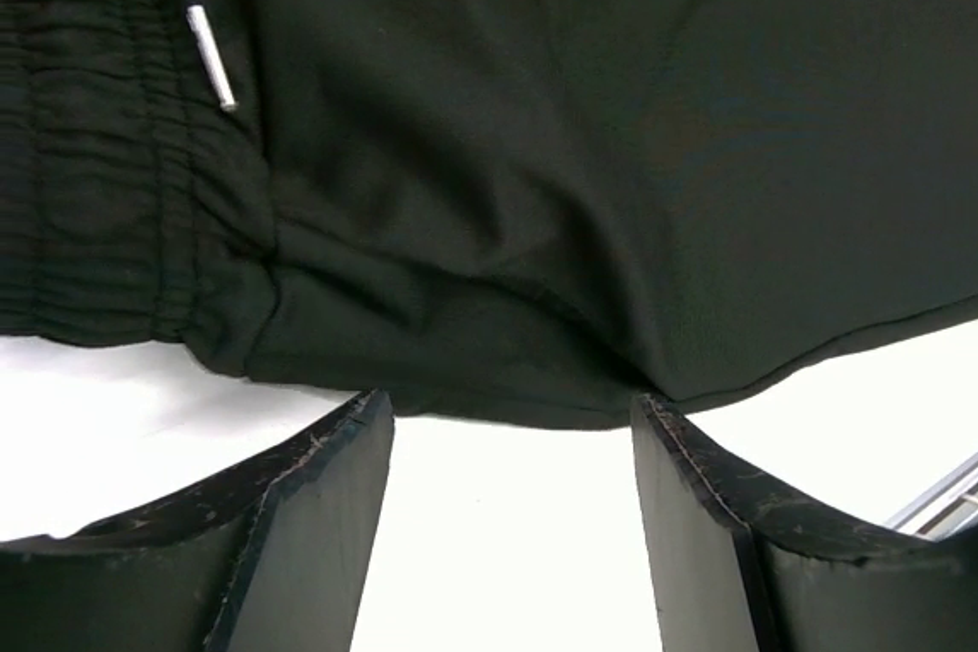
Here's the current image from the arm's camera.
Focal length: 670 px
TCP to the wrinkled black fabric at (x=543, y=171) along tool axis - 71 millimetres
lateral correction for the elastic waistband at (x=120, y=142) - left
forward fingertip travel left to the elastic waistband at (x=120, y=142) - 42 millimetres
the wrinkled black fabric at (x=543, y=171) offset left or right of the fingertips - right by 8 millimetres
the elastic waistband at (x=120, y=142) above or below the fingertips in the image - above
